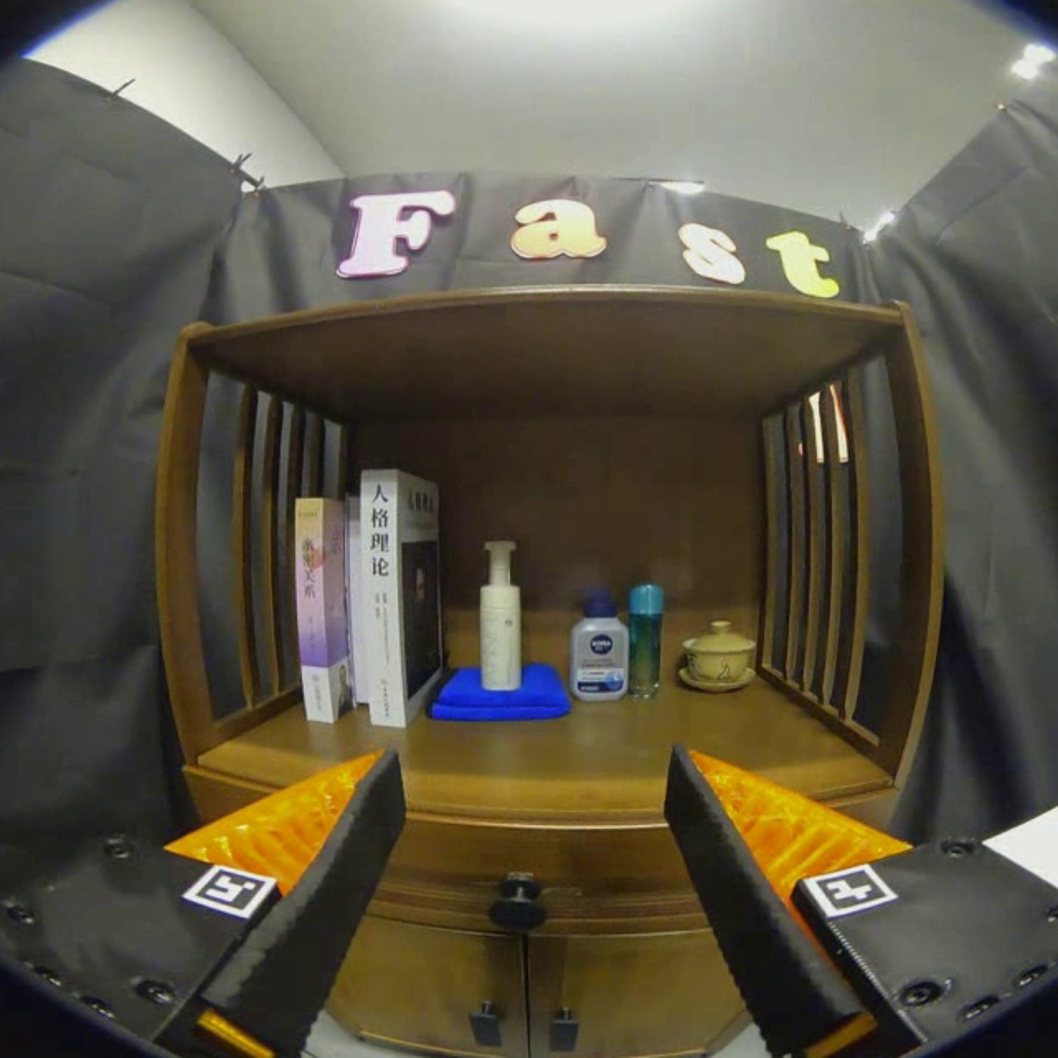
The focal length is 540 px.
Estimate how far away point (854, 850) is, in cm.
7.8
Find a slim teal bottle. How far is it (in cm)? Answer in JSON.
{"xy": [646, 599], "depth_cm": 55.3}
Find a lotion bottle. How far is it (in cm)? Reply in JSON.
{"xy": [500, 595], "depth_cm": 55.7}
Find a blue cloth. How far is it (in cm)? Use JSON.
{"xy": [462, 702], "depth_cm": 49.4}
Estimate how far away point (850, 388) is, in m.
0.409
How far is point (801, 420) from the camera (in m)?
0.509
